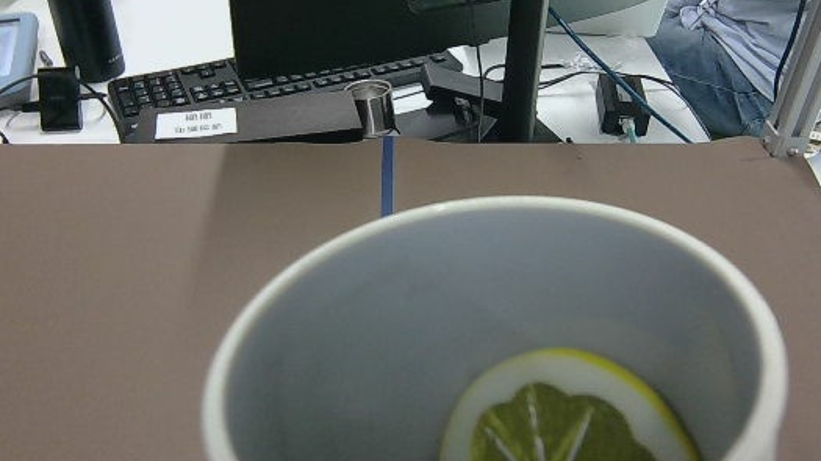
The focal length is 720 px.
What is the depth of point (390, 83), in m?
0.940
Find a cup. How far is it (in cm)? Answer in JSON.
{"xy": [341, 372], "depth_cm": 14.4}
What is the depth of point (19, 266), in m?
0.535
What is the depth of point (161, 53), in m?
1.011
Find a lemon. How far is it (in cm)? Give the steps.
Position in the image: (555, 436)
Edges: (444, 435), (688, 435)
Size in pixels = 688 − 444 = 244 px
Physical size ≈ 4.9 cm
Depth = focal length × physical size / size in pixels = 720 × 4.9 / 244 = 14.5 cm
